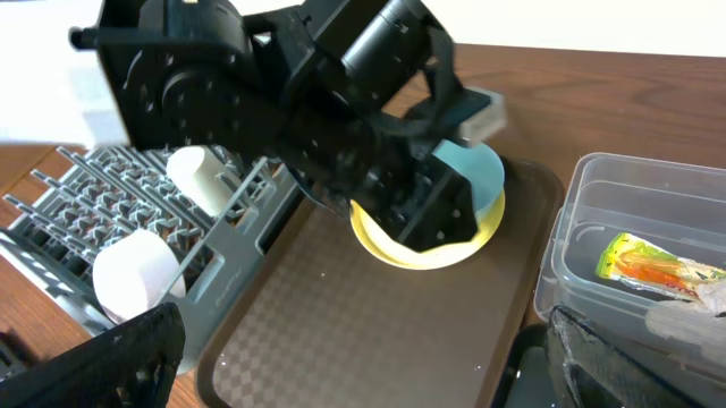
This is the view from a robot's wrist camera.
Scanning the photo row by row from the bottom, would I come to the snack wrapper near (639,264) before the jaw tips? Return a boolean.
False.

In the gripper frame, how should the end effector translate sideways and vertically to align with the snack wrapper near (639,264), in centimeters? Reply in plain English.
The alignment correction needed for the snack wrapper near (639,264) in the gripper's own frame is 25.5 cm to the right and 12.0 cm down.

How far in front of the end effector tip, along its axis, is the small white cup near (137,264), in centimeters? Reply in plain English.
The axial distance from the jaws to the small white cup near (137,264) is 26.0 cm.

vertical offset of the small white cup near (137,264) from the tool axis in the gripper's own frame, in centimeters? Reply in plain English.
The gripper's vertical error to the small white cup near (137,264), expressed in its own frame, is 15.5 cm down.

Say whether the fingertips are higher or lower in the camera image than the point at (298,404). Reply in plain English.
In the camera image, the fingertips appear higher than the point at (298,404).

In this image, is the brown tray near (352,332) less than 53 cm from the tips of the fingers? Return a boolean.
True

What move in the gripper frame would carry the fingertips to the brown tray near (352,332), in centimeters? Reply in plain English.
In the tool frame, the offset from the fingertips to the brown tray near (352,332) is 1.0 cm to the left, 22.1 cm down and 23.1 cm forward.

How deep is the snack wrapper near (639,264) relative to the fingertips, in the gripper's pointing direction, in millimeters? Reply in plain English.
In the pointing direction, the distance still to close between the jaws and the snack wrapper near (639,264) is 211 mm.

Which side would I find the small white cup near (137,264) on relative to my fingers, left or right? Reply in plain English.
For alignment with the small white cup near (137,264), the direction of travel is left.

